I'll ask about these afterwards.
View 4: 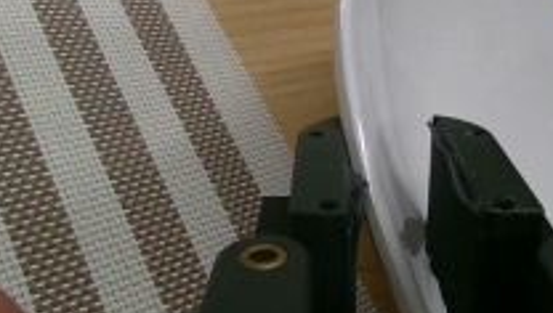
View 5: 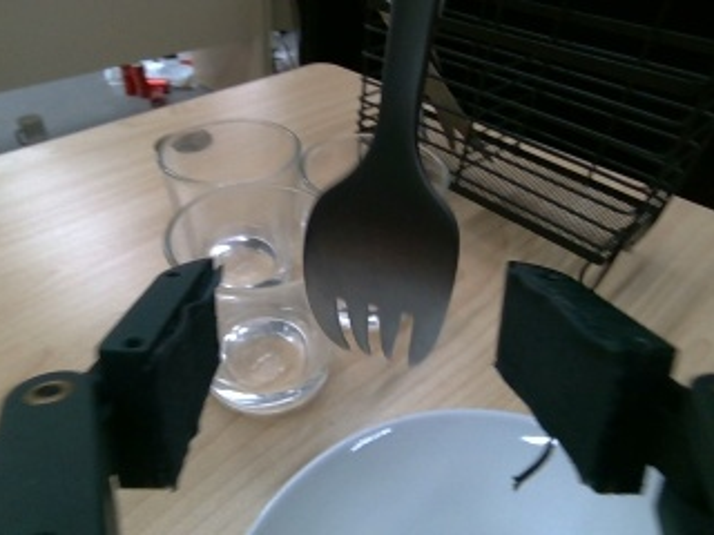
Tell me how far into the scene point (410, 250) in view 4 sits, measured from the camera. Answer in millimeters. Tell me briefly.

95 mm from the camera.

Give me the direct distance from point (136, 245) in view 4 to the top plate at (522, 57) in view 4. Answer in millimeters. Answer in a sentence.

I get 156 mm.

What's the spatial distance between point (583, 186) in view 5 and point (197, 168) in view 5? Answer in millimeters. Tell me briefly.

Roughly 294 mm in a straight line.

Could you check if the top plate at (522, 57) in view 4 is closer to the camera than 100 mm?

nope

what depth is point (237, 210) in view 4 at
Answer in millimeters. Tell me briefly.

Close to 145 mm.

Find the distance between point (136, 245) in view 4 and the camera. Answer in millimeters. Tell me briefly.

Estimated at 130 mm.

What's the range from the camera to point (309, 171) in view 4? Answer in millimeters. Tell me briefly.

About 86 mm.

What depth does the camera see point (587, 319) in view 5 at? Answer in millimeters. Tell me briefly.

Somewhere near 80 mm.

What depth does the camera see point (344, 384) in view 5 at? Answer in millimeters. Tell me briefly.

Estimated at 242 mm.

